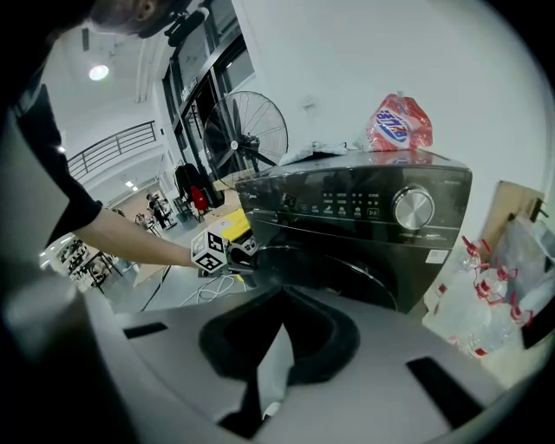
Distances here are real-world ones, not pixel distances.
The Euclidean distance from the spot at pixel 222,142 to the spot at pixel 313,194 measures one hundred seventeen centimetres.
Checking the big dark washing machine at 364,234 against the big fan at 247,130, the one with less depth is the big dark washing machine.
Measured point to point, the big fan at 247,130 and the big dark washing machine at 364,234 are one hundred seven centimetres apart.
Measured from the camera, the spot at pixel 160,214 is three hundred sixty-two centimetres away.
